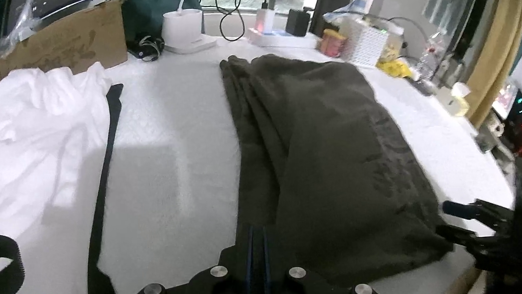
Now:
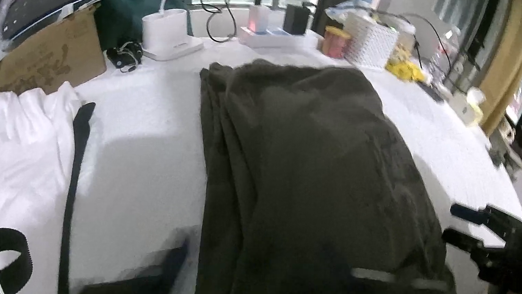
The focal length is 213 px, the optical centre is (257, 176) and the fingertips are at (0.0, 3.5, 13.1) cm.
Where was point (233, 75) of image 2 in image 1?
[255, 64]
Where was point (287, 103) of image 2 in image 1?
[300, 87]
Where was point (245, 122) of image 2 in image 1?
[271, 98]
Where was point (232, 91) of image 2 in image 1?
[257, 75]
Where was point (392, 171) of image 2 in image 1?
[386, 141]
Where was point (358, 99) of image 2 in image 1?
[355, 88]
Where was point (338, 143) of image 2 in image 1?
[343, 119]
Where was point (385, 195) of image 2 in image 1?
[383, 156]
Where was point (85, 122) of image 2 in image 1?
[116, 98]
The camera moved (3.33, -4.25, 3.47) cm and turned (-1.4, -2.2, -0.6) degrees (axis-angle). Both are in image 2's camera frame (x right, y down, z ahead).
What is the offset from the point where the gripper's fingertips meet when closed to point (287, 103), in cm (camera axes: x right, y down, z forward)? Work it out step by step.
Match in image 1: (300, 87)
Lens distortion: too large to triangulate
Depth by eye ≈ 20.8 cm
Right of the camera ≈ 3.1 cm
Down from the camera ≈ -7.5 cm
From the fingertips = (right, down, depth) - fingertips = (3.1, -7.5, 20.8) - (0.0, 3.5, 13.1) = (3.1, -11.0, 7.7) cm
Between the fingers? no
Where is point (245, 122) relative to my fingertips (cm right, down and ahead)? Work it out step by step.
Match in image 1: (271, 98)
Lens distortion: small
With the camera's turn undone = (271, 98) rotated by (1.4, 2.2, 0.6) degrees = (280, 92)
Disparity in x = 280 - 245 = 35 px
Pixels from centre = 280 - 257 = 23 px
Depth = (focal length × move right - pixels from centre × move ahead) / disparity = (213 × 3.33 - 23 × 3.47) / 35 = (709.29 - 79.81) / 35 = 629.48 / 35 = 18.0 cm
Right of the camera ≈ -1.1 cm
Down from the camera ≈ -4.7 cm
From the fingertips = (right, down, depth) - fingertips = (-1.1, -4.7, 18.0) - (0.0, 3.5, 13.1) = (-1.1, -8.2, 4.9) cm
Between the fingers? no
